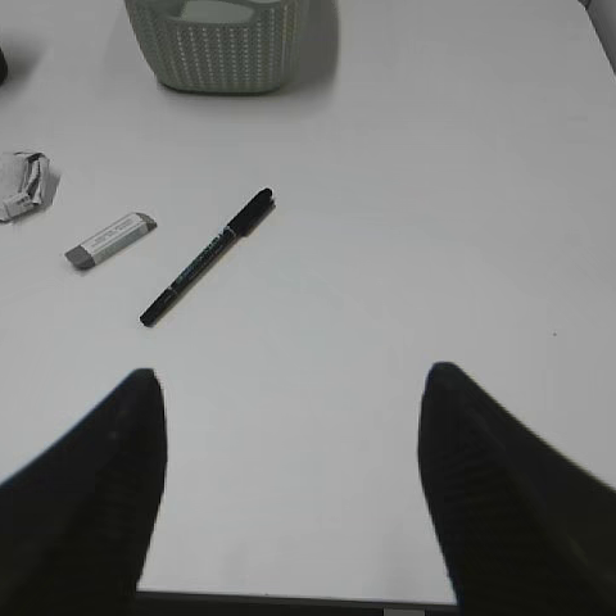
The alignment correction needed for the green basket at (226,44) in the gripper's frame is 4.6 centimetres left and 4.0 centimetres up.
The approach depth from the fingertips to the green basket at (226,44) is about 42.6 centimetres.
